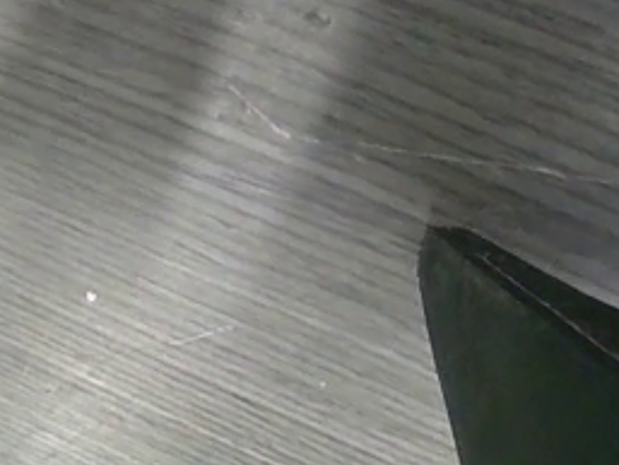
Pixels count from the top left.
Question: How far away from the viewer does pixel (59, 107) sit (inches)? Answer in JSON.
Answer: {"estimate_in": 6.1}

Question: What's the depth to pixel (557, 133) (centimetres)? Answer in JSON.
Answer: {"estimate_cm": 14.3}

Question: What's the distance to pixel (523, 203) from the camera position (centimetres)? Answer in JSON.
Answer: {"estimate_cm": 15.0}

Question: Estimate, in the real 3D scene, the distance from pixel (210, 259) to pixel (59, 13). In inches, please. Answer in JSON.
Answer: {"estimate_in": 2.0}

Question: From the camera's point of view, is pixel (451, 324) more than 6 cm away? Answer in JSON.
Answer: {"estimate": true}

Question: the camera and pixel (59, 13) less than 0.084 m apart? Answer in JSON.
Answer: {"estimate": false}

